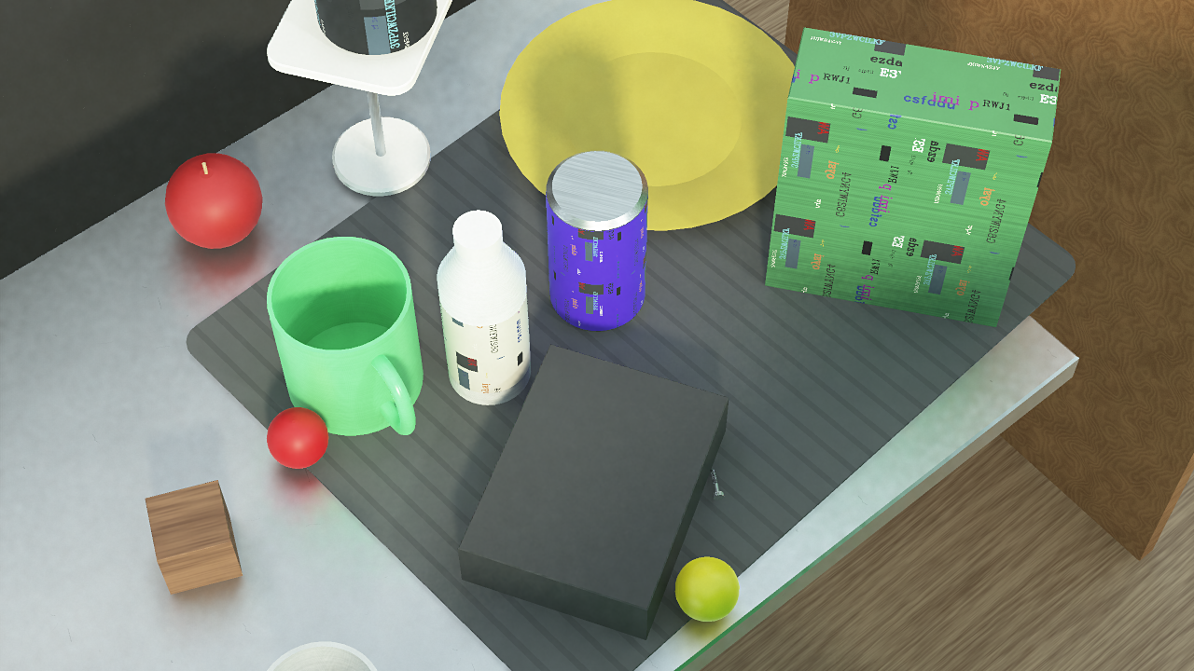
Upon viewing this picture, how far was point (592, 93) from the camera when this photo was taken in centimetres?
143.1

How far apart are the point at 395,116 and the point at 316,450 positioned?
30.9 cm

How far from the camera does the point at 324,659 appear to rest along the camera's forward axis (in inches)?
42.49

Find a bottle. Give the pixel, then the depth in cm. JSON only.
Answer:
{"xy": [484, 312], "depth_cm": 119.2}

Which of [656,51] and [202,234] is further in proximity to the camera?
[656,51]

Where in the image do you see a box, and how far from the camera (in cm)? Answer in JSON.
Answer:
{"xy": [594, 491], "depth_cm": 119.5}

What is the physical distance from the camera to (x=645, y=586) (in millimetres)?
1158

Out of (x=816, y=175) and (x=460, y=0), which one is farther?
(x=460, y=0)

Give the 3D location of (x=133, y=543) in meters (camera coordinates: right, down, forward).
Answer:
(-0.296, 0.133, 1.226)

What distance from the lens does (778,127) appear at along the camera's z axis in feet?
4.600

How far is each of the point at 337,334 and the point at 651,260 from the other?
0.226 metres

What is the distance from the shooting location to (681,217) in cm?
135.3

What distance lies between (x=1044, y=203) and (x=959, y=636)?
43.8 cm

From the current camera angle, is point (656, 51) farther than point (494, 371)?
Yes

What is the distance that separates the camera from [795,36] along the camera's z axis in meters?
1.870

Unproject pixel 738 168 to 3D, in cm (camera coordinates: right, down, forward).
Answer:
(10.2, -12.1, 138.4)

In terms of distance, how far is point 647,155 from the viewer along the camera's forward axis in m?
1.398

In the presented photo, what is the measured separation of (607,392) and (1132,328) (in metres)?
0.652

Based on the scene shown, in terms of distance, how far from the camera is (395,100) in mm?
1436
